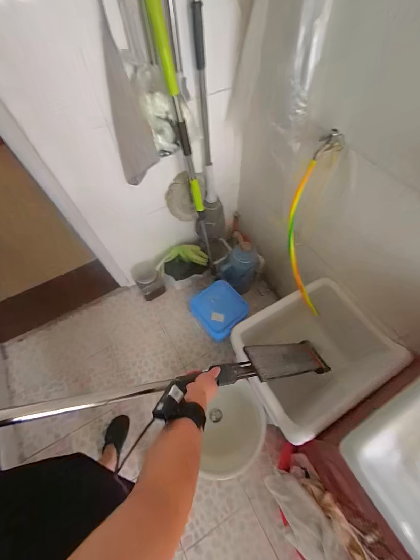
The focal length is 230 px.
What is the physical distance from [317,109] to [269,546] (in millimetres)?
1683

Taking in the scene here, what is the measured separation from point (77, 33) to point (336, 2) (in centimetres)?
66.4

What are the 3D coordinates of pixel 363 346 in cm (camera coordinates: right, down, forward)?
(64.1, 27.8, 96.0)

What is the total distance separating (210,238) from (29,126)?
2.801 ft

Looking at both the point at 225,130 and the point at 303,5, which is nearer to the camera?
the point at 303,5

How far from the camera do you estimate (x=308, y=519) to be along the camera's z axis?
2.474 feet

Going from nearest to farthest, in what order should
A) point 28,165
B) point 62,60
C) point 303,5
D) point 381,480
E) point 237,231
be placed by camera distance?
point 381,480 < point 303,5 < point 62,60 < point 28,165 < point 237,231

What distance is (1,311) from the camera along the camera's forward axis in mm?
1375

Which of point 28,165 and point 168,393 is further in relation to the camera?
point 28,165

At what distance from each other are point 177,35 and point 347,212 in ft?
2.435

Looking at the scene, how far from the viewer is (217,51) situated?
72.0 cm

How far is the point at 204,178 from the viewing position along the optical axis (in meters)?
1.056

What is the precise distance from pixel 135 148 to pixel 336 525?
1.410 m

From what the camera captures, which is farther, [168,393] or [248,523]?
[248,523]

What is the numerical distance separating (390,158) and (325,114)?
0.339 metres

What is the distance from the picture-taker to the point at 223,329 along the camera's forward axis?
1.111 metres

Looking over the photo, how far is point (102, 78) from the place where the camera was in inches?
25.56

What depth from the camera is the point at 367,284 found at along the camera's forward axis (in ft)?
2.711

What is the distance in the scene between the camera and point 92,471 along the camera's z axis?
759mm

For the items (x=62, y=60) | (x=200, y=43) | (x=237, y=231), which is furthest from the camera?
(x=237, y=231)

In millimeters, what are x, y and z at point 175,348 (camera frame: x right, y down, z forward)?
(-189, 376, 1273)

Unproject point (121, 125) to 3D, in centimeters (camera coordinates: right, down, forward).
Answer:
(-29.0, -50.7, 75.6)

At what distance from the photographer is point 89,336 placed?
1.340 m
